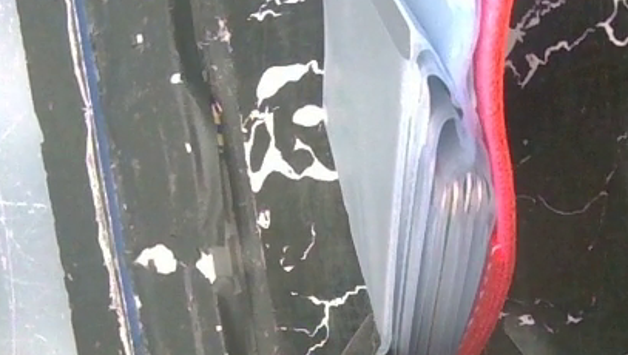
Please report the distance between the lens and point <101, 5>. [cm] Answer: Approx. 31.5 cm.
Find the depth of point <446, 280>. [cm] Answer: Approx. 10.3 cm.
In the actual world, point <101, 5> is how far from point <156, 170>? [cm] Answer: Approx. 7.7 cm.
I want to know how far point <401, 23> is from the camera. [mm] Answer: Approx. 95 mm.
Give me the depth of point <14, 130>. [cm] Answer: Approx. 38.5 cm.
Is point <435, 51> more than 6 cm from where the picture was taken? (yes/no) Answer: Yes.
